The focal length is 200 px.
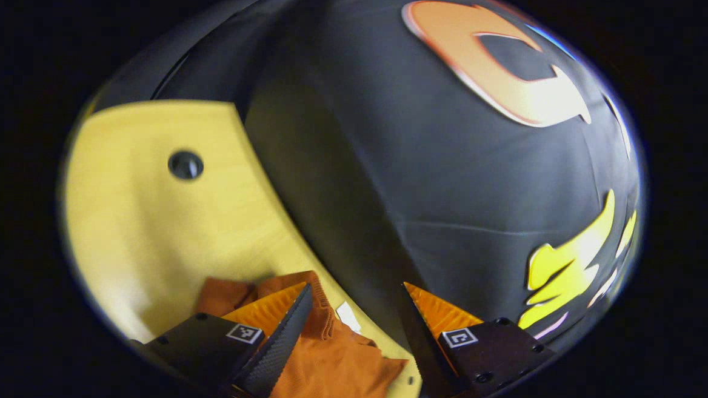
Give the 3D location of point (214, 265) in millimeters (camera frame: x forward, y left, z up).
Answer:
(147, 141, -72)

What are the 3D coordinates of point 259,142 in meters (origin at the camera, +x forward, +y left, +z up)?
(0.235, 0.131, 0.091)

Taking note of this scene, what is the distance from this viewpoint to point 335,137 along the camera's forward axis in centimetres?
19.1

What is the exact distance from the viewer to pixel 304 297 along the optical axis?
0.114m

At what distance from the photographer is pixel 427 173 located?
178mm

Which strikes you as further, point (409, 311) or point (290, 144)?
point (290, 144)

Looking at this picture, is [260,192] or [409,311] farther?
[260,192]

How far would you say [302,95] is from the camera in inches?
7.05

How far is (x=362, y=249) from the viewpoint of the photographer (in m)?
0.242

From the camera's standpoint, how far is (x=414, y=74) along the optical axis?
0.143m

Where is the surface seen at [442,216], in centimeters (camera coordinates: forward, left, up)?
(18.7, -9.3, -2.0)

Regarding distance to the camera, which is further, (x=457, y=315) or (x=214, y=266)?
(x=214, y=266)

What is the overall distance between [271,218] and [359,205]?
12.3 cm

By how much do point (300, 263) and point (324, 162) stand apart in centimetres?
16.0

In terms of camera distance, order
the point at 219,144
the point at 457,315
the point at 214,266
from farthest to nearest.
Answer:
the point at 219,144, the point at 214,266, the point at 457,315

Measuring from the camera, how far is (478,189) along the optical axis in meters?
0.166

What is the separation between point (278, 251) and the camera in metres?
0.230

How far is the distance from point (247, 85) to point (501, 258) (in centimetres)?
43.3

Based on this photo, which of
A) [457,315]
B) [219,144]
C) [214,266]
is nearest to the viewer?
[457,315]

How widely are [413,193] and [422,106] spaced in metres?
0.100

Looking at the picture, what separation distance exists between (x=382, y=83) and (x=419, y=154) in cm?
8.7

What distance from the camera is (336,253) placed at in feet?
0.874

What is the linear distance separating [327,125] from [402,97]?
82 mm
